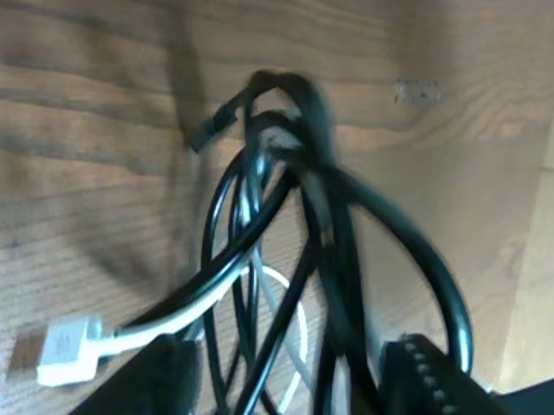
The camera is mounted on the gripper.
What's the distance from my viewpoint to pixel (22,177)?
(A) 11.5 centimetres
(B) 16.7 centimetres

B

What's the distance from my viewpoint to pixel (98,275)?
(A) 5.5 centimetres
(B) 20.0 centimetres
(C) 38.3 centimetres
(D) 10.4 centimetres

B

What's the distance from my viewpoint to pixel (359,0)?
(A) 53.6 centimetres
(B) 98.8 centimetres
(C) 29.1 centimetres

C

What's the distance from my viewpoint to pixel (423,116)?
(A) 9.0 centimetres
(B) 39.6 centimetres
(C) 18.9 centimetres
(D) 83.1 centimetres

B

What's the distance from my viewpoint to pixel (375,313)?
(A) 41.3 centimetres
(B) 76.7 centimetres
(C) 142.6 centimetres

A

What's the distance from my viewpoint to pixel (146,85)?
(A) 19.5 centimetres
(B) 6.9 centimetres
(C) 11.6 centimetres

A

